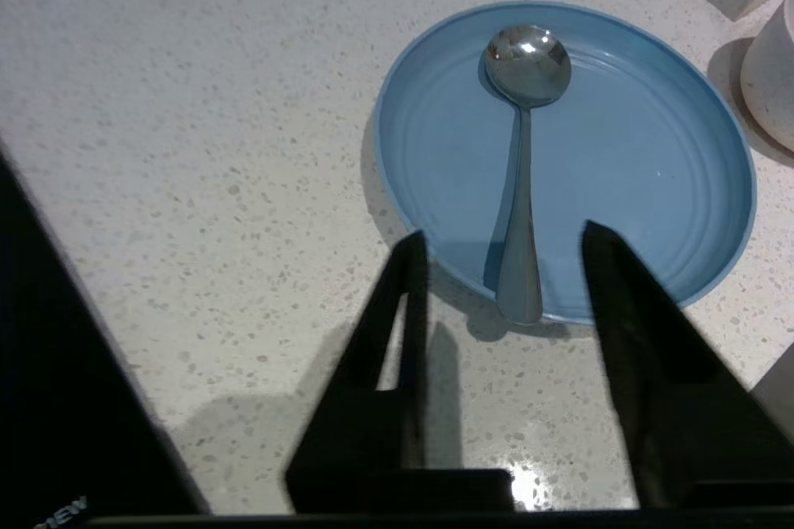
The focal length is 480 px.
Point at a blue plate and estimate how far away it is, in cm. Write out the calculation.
Pixel: (653, 183)
Endpoints: (380, 92), (751, 233)
Span in pixels = sqrt((751 - 380)**2 + (233 - 92)**2) = 397 px
Actual span ~ 19.7 cm
Depth = focal length * actual span / span in pixels = 480 * 19.7 / 397 = 23.8 cm
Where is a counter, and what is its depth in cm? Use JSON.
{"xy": [212, 183], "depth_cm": 24.1}
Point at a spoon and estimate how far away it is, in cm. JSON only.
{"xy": [523, 168], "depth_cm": 25.6}
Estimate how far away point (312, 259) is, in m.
0.230
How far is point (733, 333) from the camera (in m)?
0.240
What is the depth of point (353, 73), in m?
0.281
